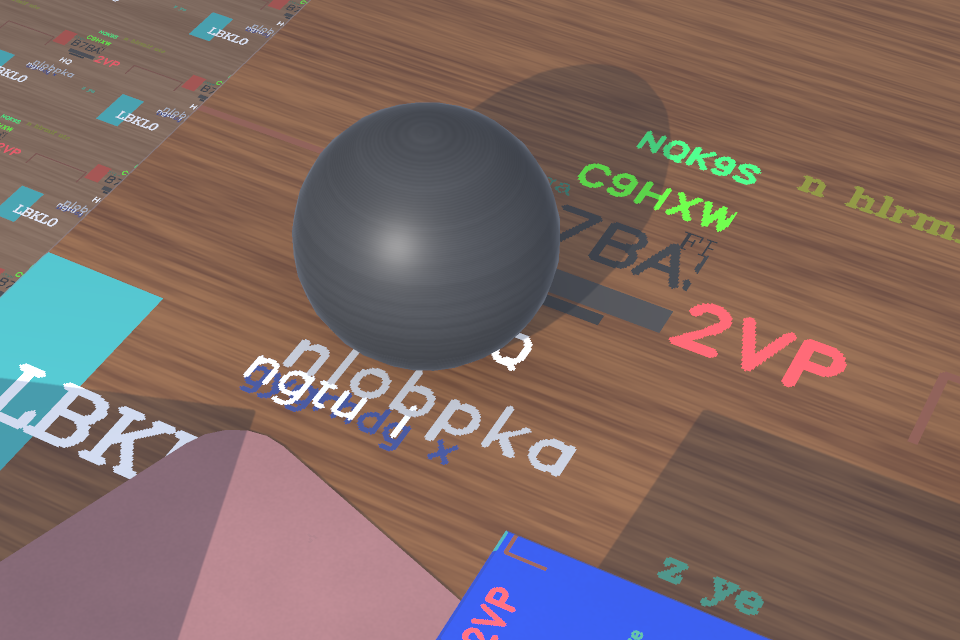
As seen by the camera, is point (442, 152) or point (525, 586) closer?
point (525, 586)

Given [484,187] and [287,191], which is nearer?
[484,187]

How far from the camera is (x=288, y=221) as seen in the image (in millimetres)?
426

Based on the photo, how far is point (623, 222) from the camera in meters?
0.428

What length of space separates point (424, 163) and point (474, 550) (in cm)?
7.8

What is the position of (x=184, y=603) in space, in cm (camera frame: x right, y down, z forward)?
(-5.7, 5.5, 34.6)

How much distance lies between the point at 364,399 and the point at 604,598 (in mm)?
117

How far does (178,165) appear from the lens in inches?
17.34

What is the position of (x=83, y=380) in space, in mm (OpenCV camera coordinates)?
(-86, 13, 389)

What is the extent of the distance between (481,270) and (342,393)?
0.050 meters

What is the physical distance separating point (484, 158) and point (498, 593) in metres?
0.108

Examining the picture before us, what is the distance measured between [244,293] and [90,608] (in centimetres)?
9.1

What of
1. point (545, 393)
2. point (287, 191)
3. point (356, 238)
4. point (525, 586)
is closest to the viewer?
point (525, 586)

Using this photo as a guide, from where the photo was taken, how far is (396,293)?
35.6 centimetres

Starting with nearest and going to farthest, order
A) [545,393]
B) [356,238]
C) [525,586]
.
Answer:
[525,586], [356,238], [545,393]

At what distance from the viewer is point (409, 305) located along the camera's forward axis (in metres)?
0.357

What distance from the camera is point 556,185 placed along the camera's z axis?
17.20 inches

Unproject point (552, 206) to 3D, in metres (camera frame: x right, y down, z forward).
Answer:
(0.015, -0.024, 0.372)

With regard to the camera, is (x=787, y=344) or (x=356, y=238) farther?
(x=787, y=344)

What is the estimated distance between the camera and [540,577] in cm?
28.4

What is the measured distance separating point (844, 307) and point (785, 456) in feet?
0.160

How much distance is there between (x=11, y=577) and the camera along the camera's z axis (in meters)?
0.350

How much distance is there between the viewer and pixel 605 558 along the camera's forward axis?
0.356 m
